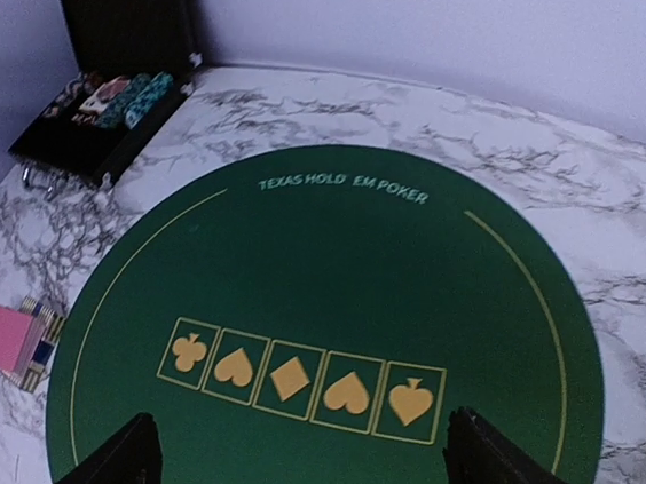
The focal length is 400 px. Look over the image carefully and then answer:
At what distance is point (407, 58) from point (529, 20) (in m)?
0.160

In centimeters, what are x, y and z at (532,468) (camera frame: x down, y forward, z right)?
(4.6, 6.4, 4.3)

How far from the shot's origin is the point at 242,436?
0.263 m

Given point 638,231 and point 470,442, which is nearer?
point 470,442

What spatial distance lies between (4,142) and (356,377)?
27.69 inches

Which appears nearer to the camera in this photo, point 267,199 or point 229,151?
point 267,199

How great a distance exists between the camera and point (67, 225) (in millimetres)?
422

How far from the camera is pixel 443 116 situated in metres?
0.409

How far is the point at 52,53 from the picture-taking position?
56.2cm

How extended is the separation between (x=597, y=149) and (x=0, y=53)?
0.893m

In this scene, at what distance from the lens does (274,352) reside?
29.7 centimetres

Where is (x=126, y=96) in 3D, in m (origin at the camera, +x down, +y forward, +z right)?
(-0.205, 0.482, -0.275)

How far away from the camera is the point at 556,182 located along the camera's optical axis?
0.340 meters

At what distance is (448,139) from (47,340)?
46.2cm

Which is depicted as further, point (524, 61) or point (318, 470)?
point (524, 61)

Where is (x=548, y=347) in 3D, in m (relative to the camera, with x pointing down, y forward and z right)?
(0.080, 0.260, 0.171)

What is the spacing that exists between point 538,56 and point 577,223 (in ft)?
0.622

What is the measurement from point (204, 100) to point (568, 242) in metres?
0.471

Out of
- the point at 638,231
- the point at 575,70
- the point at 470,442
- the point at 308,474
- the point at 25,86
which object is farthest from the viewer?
the point at 25,86

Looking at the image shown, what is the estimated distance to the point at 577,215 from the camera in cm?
31.7

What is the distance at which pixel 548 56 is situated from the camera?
35.0cm

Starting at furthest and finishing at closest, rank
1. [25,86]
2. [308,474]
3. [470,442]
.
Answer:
[25,86] → [308,474] → [470,442]

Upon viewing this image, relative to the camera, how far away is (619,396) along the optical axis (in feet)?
0.746
